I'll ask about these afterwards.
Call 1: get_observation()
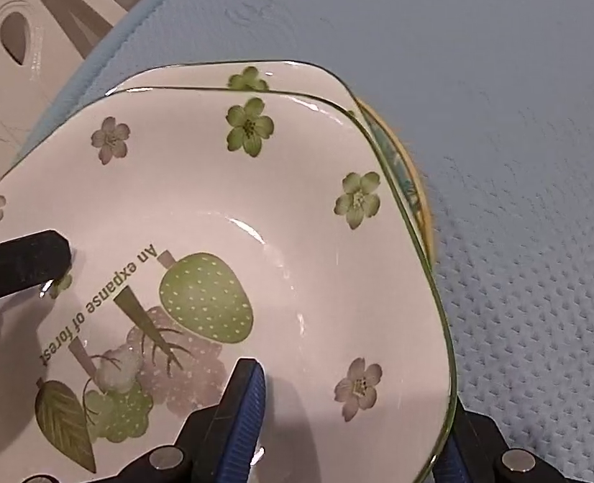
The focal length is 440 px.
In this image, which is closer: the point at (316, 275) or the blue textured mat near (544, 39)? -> point at (316, 275)
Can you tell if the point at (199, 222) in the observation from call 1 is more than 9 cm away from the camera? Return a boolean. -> true
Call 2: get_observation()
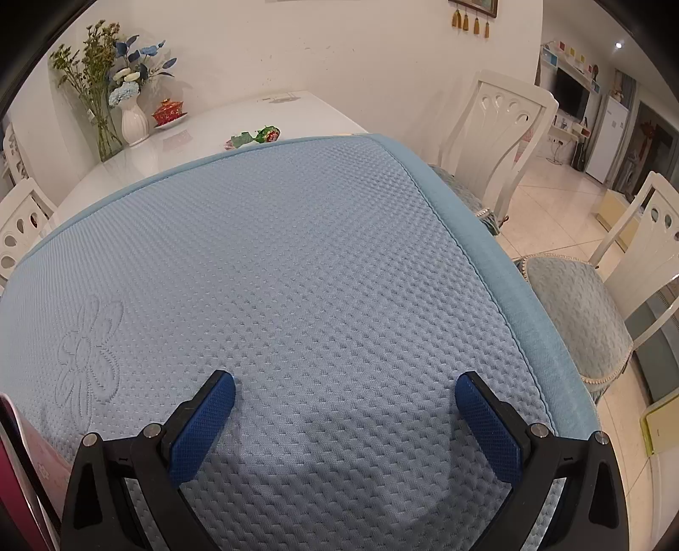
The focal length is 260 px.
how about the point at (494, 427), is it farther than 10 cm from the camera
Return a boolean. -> false
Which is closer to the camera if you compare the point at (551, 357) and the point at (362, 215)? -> point at (551, 357)
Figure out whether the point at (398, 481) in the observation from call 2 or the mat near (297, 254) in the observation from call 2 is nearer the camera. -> point at (398, 481) in the observation from call 2
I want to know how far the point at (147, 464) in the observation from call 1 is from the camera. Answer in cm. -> 7.4
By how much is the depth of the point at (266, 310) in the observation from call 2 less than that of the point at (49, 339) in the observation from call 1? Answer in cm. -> 2.0
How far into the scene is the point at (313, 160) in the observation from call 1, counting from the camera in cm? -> 13.9
